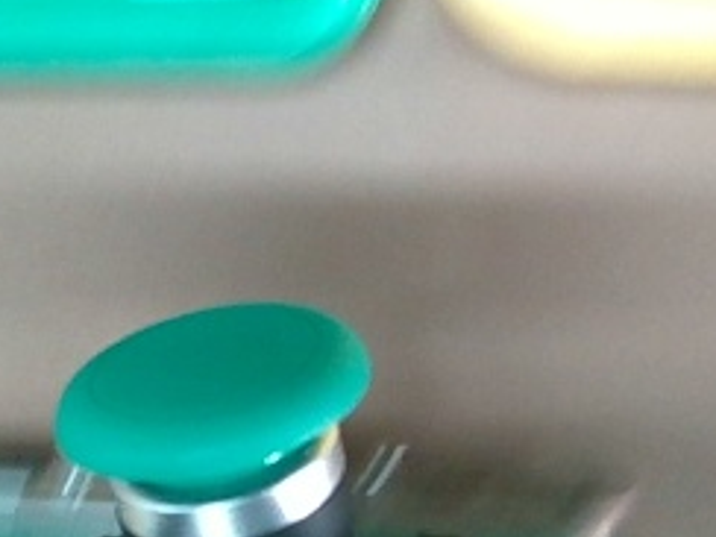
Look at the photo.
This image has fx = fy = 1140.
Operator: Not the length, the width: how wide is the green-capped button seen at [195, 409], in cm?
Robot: I'd estimate 3.8 cm.
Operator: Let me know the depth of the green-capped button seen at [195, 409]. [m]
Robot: 0.131 m or so.
